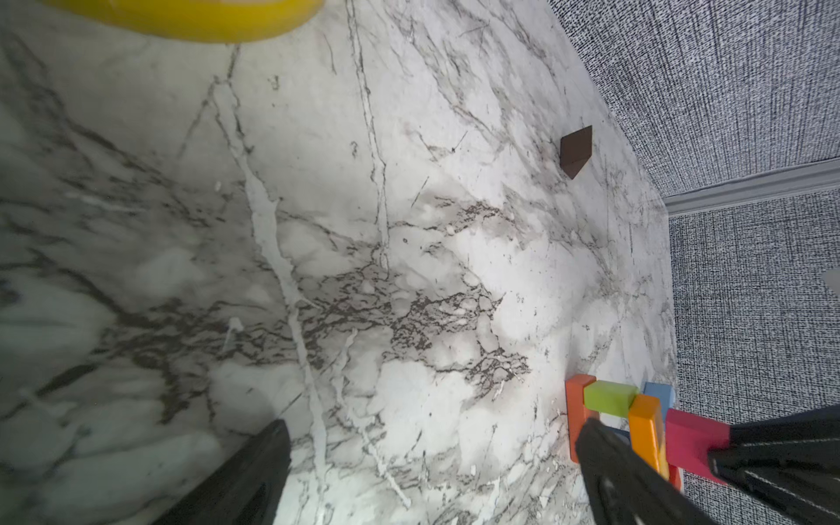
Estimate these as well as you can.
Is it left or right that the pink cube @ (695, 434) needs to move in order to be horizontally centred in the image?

Left

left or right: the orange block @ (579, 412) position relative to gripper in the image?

Right

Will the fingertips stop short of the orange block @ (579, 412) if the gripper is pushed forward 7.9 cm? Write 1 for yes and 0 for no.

1

